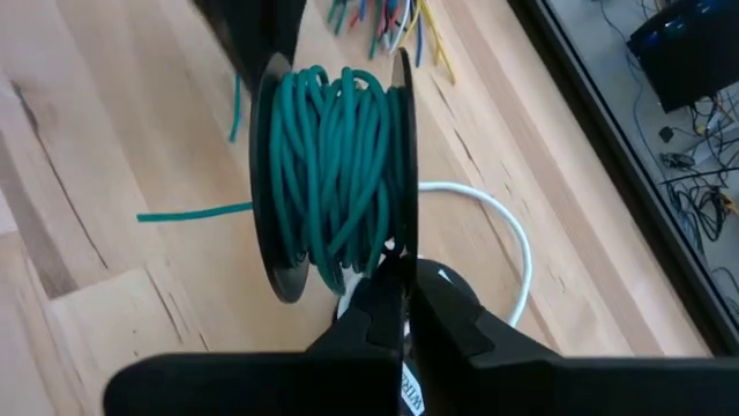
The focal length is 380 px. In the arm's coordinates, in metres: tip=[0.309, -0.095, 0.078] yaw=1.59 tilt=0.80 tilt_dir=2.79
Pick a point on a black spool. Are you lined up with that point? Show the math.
Black spool: at (409, 150)
Where the gripper would land if it went straight down: (330, 306)
Gap right in the image ≈ -0.013 m (measured in the arm's xy plane; from this camera angle, the point appears right of the landing spot)
Gap up in the image ≈ 0.023 m
Image right, in the arm's axes = (cos(yaw), sin(yaw)) = (cos(1.59), sin(1.59)) = (-0.019, 1.000)
Image up, in the arm's axes = (-sin(yaw), cos(yaw)) = (-1.000, -0.019)
Move = gap right * image right + gap up * image up = -0.013 * (-0.019, 1.000) + 0.023 * (-1.000, -0.019) = (-0.023, -0.013) m
Target = tip + move = (0.309, -0.095) + (-0.023, -0.013) = (0.286, -0.108) m
Distance to move = sqrt((-0.023)^2 + (-0.013)^2) = 0.026 m
Lined up (within 0.02 m)? 0.026 >= 0.02, so no
